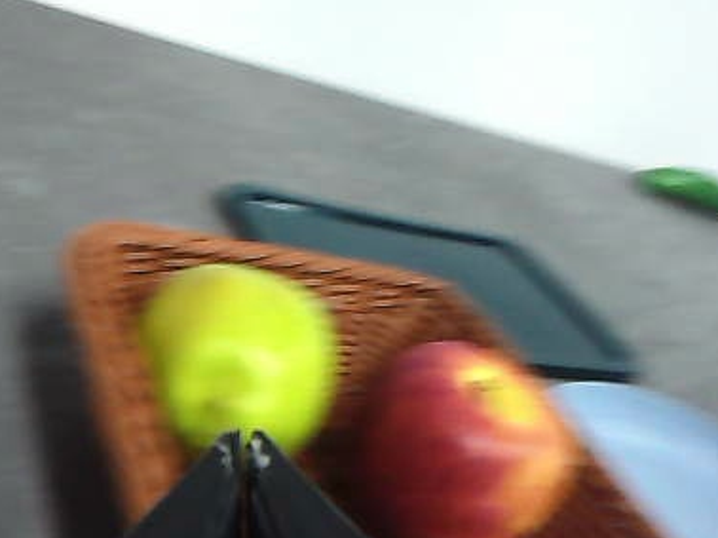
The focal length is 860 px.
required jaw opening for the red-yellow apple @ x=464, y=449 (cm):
7.0
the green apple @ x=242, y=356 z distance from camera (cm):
26.4
